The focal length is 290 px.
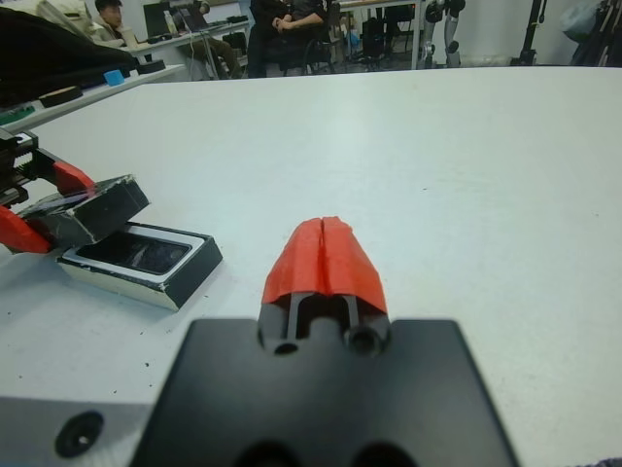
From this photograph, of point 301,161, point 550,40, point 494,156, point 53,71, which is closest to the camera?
point 494,156

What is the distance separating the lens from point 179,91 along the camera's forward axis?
71.8 cm

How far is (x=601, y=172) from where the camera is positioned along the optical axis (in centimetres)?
23.0

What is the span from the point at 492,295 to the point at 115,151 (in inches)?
20.23

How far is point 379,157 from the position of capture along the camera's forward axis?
0.301m

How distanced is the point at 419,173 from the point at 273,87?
0.491 m

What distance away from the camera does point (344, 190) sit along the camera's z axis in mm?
260

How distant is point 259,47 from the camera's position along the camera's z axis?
269.3 centimetres

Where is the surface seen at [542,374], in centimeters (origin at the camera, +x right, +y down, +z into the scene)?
(9.4, 5.2, 12.2)

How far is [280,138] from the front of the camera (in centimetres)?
38.0

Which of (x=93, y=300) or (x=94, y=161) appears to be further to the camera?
(x=94, y=161)

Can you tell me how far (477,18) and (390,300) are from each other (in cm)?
367.7

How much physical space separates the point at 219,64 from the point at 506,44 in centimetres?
305.6

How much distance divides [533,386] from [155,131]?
567 millimetres

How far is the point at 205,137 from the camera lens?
422 millimetres

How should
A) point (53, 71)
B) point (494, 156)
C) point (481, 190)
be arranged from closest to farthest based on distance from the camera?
point (481, 190) < point (494, 156) < point (53, 71)

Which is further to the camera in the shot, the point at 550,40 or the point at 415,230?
the point at 550,40

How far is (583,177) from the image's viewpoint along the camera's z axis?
0.228 m

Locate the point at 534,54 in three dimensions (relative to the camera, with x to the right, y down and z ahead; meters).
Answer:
(1.768, -1.628, 2.350)

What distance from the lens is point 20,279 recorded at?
22.3 centimetres

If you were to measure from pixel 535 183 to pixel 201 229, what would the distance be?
0.274 meters

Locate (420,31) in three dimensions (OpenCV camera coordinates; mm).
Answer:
(1012, -2229, 2916)
